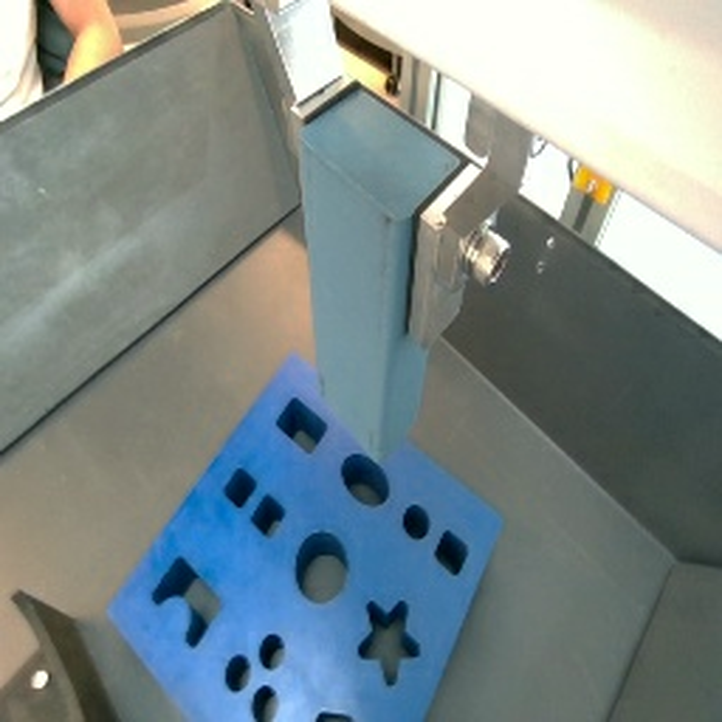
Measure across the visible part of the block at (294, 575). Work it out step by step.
Physical span ≈ 22.9 cm
Opposite edges: (186, 497), (439, 681)
Span in pixels = √((439 - 186)² + (681 - 497)²) = 313 px
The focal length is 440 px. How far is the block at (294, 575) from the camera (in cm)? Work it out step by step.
Depth = focal length · physical span / span in pixels = 440 · 22.9 / 313 = 32.2 cm
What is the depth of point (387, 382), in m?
0.152
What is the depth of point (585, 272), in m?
0.369
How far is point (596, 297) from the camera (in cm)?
36.9
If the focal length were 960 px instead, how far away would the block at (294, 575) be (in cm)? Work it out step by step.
Depth = focal length · physical span / span in pixels = 960 · 22.9 / 313 = 70.2 cm
